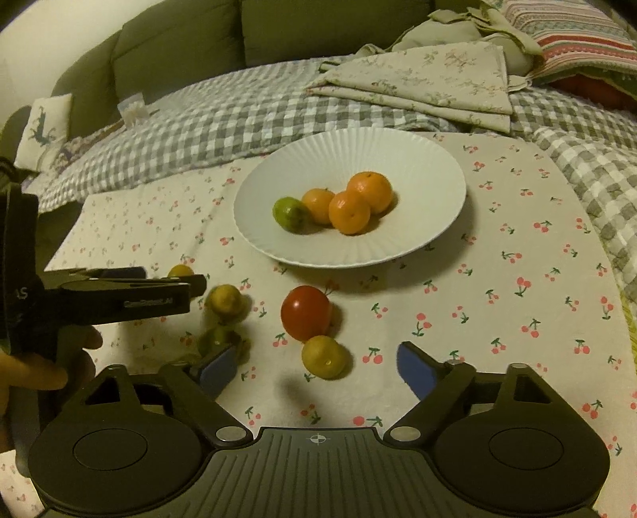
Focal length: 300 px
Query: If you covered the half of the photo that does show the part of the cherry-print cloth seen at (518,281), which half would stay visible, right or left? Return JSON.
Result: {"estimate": "left"}
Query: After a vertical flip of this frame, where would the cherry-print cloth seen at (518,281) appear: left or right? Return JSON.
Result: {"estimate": "right"}
